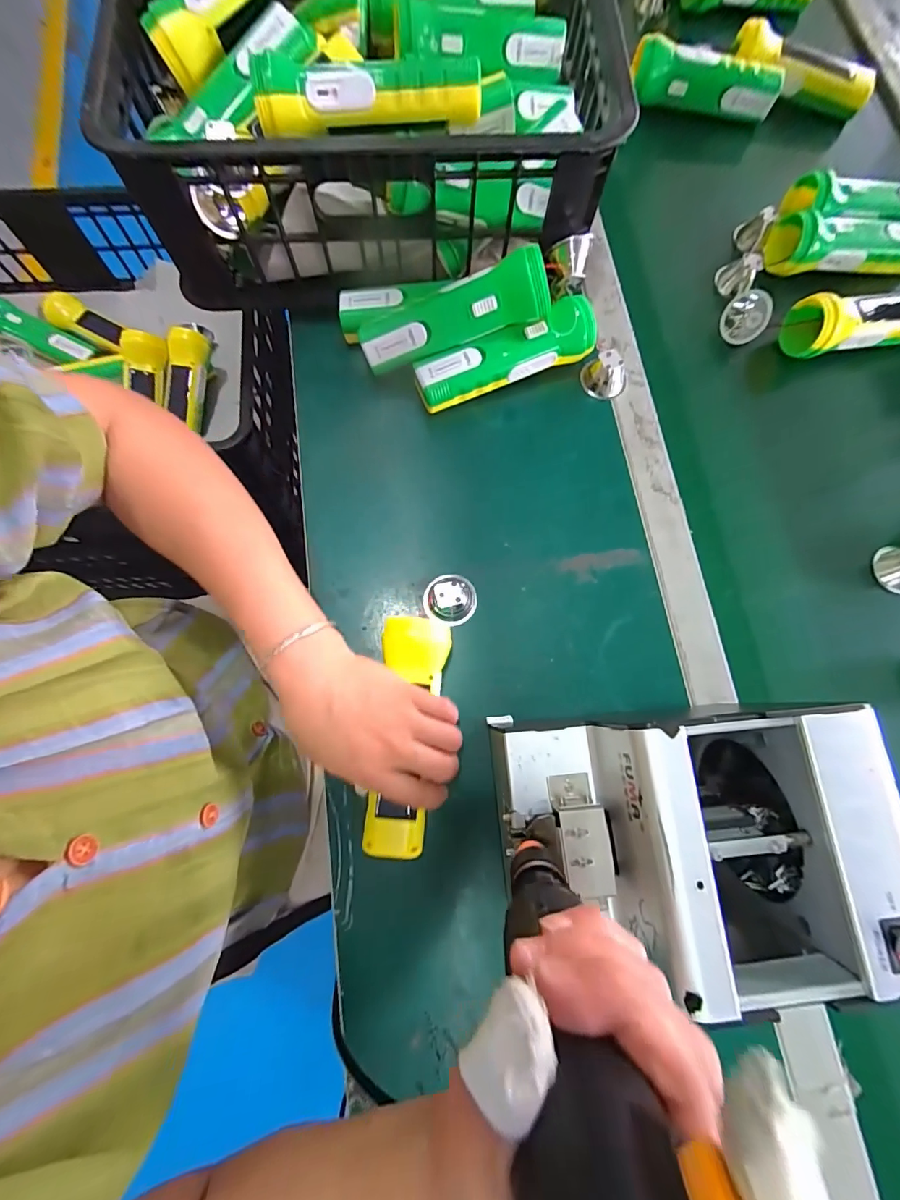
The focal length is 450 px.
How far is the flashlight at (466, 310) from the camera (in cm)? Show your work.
Edges: (363, 354), (547, 275)
Real span ≈ 17.1 cm
Apparent span = √((547 - 363)² + (354 - 275)²) = 200 px
Distance from the camera = focal length × real span / apparent span = 450 × 17.1 / 200 = 38.5 cm
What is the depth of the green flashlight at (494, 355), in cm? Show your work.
Edges: (421, 399), (595, 318)
Real span ≈ 17.5 cm
Apparent span = √((595 - 421)² + (399 - 318)²) = 192 px
Distance from the camera = focal length × real span / apparent span = 450 × 17.5 / 192 = 41.0 cm
